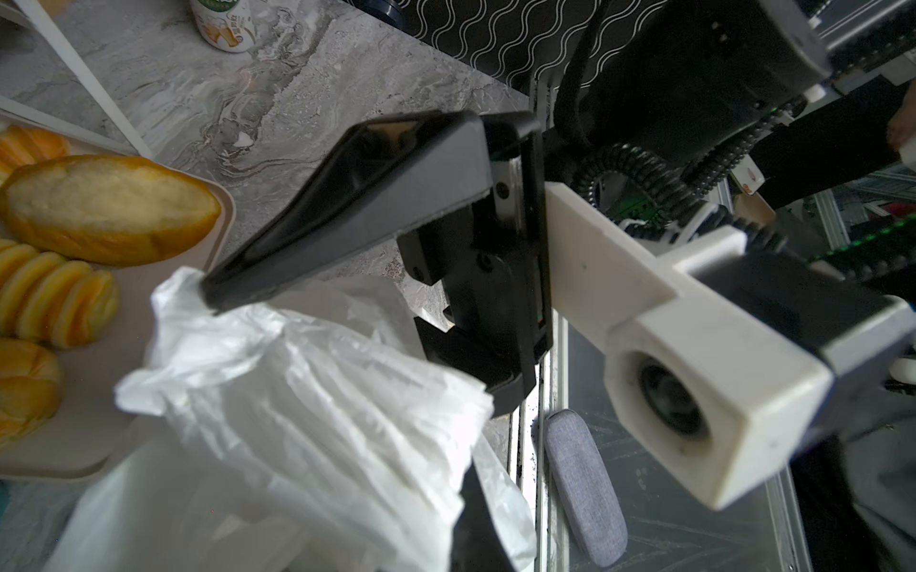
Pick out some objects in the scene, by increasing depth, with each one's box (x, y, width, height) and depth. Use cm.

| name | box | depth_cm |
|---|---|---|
| oval bread loaf | [0, 155, 221, 111] | 27.4 |
| gray eraser | [544, 409, 84, 159] | 38.4 |

